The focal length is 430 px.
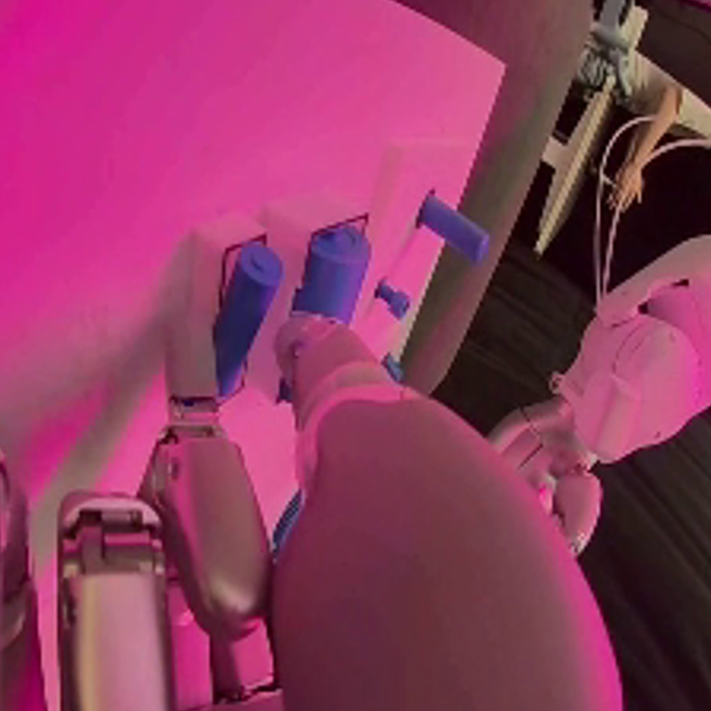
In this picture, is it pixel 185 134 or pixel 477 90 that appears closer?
pixel 185 134

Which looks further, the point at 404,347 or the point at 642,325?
the point at 404,347

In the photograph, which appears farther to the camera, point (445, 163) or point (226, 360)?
point (445, 163)

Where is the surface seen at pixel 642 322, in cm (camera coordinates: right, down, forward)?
(25.2, -3.2, 33.8)

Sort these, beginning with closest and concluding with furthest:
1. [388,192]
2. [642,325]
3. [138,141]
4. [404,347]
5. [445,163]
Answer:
[138,141] < [388,192] < [445,163] < [642,325] < [404,347]

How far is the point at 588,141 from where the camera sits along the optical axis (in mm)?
1429

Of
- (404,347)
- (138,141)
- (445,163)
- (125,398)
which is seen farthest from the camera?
(404,347)

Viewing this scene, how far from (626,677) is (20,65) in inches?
57.42

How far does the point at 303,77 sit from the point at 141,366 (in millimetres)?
92

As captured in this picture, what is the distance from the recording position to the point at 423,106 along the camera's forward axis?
21.3 cm

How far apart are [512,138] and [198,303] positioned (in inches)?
15.94

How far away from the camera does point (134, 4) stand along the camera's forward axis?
0.246 ft

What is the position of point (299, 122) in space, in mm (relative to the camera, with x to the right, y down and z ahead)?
(-17, -65, 140)

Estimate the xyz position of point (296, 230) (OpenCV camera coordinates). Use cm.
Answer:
(-1.9, -3.3, 13.9)

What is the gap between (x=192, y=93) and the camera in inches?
3.89

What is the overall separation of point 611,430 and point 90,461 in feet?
1.213

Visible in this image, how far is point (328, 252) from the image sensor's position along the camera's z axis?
0.146m

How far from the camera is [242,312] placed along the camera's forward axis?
121 millimetres

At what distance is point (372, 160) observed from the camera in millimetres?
195

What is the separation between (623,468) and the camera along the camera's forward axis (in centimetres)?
150.5

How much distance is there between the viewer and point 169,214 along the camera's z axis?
0.110 metres

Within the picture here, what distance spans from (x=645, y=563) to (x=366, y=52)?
1635 mm

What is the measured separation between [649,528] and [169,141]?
179.8cm
